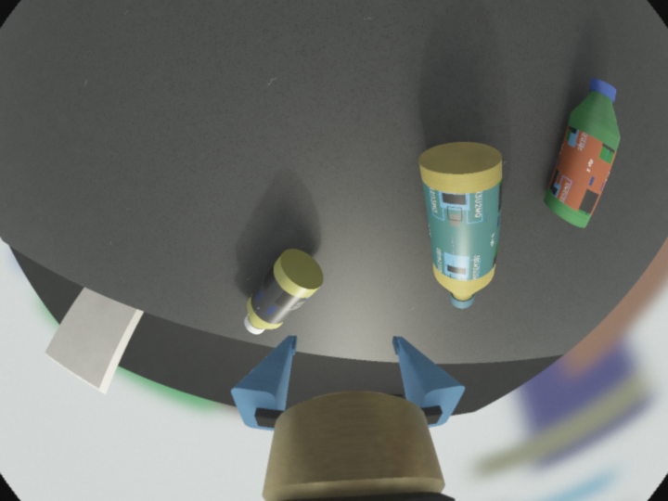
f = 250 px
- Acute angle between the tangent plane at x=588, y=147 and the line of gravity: 33 deg
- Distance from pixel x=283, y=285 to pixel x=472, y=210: 0.18 m
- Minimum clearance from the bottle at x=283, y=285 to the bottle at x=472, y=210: 0.11 m
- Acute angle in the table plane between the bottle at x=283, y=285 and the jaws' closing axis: 55 deg
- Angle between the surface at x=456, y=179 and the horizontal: 31 deg
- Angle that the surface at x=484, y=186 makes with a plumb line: 84 deg
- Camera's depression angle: 51 deg
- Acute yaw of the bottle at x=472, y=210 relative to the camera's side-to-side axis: 71 deg
